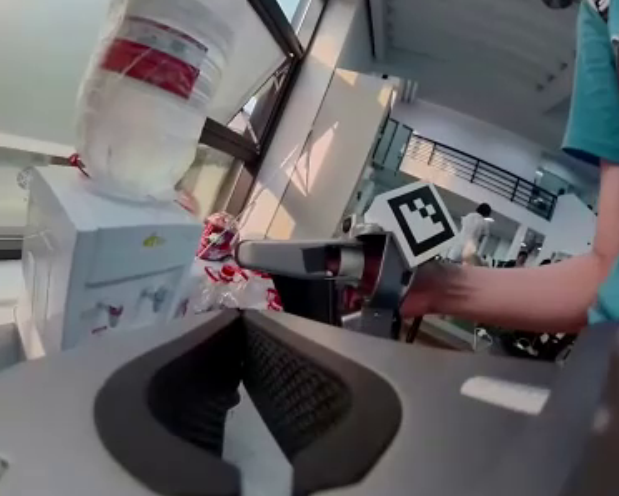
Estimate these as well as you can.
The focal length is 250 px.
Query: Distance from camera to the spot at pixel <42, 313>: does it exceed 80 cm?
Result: No.
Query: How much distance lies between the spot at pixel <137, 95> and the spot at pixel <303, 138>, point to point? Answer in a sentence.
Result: Between the spot at pixel <137, 95> and the spot at pixel <303, 138>, the distance is 144.7 cm.
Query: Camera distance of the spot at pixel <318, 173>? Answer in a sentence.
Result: From the viewpoint of this photo, the spot at pixel <318, 173> is 161.6 cm away.
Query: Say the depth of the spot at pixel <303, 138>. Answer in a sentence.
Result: From the lens, the spot at pixel <303, 138> is about 160.3 cm away.
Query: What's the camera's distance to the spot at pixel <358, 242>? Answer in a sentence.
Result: The estimated depth of the spot at pixel <358, 242> from the camera is 22.3 cm.
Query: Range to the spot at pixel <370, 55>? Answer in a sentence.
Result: Judging by eye, the spot at pixel <370, 55> is 229.6 cm from the camera.
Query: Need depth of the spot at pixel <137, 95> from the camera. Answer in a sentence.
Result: Judging by eye, the spot at pixel <137, 95> is 26.5 cm from the camera.
